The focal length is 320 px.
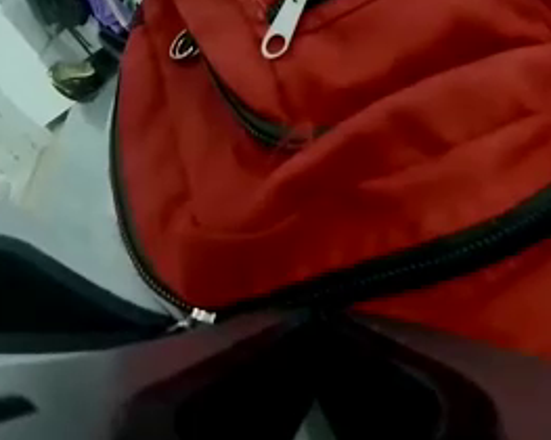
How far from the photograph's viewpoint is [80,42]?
2041 millimetres

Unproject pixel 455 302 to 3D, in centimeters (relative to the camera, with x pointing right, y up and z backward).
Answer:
(5.3, -2.7, -8.7)

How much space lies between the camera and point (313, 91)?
11.6 centimetres

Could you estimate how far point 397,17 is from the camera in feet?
0.333

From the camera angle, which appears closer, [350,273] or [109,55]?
[350,273]

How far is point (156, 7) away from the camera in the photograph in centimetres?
22.2

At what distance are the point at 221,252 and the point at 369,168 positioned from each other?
5.8 centimetres

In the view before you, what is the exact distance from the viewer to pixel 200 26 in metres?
0.153

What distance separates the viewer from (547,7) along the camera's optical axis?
0.329 ft

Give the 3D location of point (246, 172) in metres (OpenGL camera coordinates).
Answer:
(-0.013, 0.020, -0.138)

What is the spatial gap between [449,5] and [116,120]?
0.610ft

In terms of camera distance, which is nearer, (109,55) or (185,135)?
(185,135)

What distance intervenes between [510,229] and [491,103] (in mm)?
44

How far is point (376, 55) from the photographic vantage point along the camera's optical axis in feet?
0.348

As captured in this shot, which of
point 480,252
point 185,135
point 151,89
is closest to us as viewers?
point 480,252

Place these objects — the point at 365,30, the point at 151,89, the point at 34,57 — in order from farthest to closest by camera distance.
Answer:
the point at 34,57 > the point at 151,89 > the point at 365,30

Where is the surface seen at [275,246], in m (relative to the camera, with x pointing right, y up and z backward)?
(0.000, -0.009, -0.105)

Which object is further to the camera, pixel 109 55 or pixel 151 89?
pixel 109 55

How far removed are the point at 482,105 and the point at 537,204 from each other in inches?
1.48

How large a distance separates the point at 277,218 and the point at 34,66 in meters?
2.781

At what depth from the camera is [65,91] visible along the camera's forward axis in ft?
6.868

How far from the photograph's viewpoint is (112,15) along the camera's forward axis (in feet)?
5.957

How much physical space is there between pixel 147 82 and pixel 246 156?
104 millimetres
